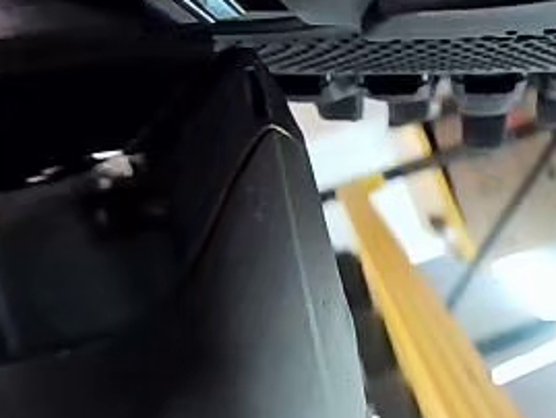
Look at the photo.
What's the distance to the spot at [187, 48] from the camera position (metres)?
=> 0.071 meters
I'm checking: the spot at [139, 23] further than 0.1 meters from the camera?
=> no
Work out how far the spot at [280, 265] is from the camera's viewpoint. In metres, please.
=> 0.071 meters
